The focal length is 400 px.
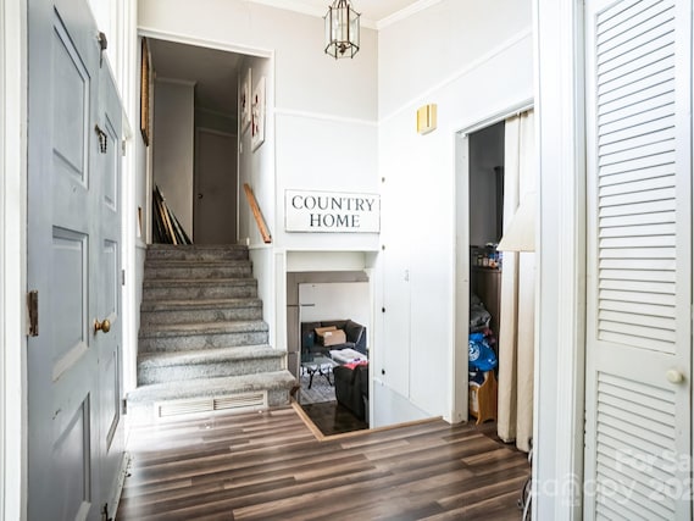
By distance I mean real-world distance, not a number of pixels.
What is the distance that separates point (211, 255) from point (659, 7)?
4.76m

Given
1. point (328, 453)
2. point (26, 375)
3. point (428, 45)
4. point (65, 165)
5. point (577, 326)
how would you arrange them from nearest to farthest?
point (26, 375)
point (65, 165)
point (577, 326)
point (328, 453)
point (428, 45)

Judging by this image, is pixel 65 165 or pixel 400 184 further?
pixel 400 184

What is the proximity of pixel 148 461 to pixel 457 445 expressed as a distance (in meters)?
2.11

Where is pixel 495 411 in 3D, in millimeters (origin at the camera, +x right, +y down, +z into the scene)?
(1236, 1254, 3307)

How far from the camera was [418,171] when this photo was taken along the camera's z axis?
3688 mm

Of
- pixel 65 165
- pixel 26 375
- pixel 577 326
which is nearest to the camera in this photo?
pixel 26 375

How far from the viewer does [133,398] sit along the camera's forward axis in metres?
3.23

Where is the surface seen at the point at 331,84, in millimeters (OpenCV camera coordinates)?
(-166, -1853, 4220)

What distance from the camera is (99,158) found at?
5.06ft

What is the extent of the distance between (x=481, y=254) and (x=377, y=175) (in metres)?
1.40

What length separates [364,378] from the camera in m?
5.61

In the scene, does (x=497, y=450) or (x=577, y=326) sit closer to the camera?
(x=577, y=326)

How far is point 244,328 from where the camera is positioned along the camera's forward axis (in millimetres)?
4086

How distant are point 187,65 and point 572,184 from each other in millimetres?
6232

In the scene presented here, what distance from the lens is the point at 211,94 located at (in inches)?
282

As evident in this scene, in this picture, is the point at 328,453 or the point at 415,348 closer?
the point at 328,453

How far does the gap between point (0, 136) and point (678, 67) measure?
1.65m

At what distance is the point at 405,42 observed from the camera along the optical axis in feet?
12.8

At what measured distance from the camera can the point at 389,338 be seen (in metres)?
4.27

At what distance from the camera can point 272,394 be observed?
3605 millimetres

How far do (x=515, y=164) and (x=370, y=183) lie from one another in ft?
5.65

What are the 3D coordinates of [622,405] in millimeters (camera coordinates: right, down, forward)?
(896, 471, 1290)
